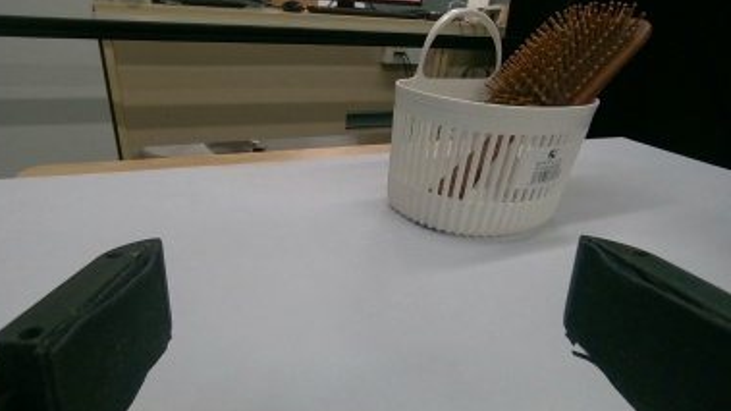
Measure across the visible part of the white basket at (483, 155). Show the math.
Physical size: about 13.5 cm
Opposite edges: (392, 138), (567, 177)
Apparent size = sqrt((567 - 392)^2 + (177 - 138)^2) = 179 px
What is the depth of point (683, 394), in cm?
6.5
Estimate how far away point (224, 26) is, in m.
1.02
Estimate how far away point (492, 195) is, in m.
0.30
